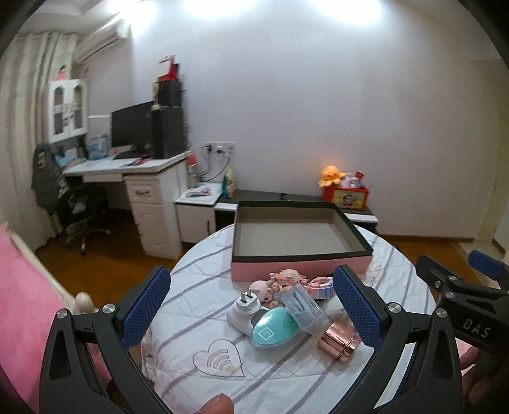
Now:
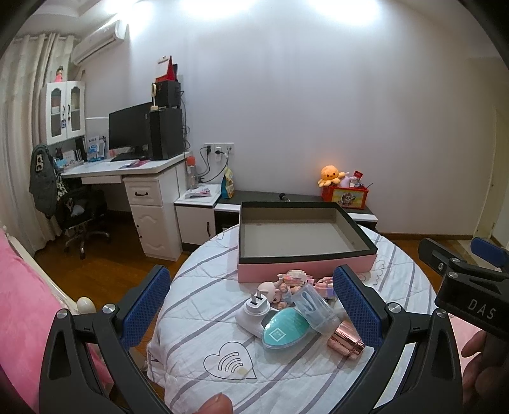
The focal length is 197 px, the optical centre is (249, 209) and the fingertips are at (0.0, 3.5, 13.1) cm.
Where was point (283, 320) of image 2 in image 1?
[273, 319]
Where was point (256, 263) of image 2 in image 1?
[250, 262]
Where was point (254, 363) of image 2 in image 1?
[242, 361]
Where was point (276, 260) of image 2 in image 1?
[270, 260]
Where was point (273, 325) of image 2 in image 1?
[263, 324]
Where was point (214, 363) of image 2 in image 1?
[203, 360]
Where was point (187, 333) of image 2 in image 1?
[178, 329]
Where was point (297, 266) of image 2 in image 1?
[291, 265]
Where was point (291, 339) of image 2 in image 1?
[280, 339]
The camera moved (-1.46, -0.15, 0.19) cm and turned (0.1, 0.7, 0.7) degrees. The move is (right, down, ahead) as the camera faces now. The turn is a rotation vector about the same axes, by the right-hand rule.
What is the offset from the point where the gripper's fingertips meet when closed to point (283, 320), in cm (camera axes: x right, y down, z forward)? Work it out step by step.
Same point in image 1: (273, 319)
Lens distortion: too large to triangulate
Depth ≈ 23.4 cm
Right of the camera ≈ 4.6 cm
Down from the camera ≈ 15.1 cm
Offset = (right, down, depth) − fingertips = (4.6, 15.1, 23.4) − (0.0, 3.5, 13.1) = (4.6, 11.6, 10.3) cm
Would closing now pinch that exact spot? no
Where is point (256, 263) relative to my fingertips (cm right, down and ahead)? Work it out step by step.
Same point in image 1: (250, 262)
Lens distortion: small
With the camera's turn undone = (250, 262) rotated by (-0.1, -0.7, -0.7) degrees = (248, 262)
Shift in x = 248 − 256 = -8 px, too small to triangulate
Depth ≈ 32.5 cm
Right of the camera ≈ 1.1 cm
Down from the camera ≈ 9.2 cm
Offset = (right, down, depth) − fingertips = (1.1, 9.2, 32.5) − (0.0, 3.5, 13.1) = (1.1, 5.7, 19.4) cm
Would closing now pinch that exact spot? no
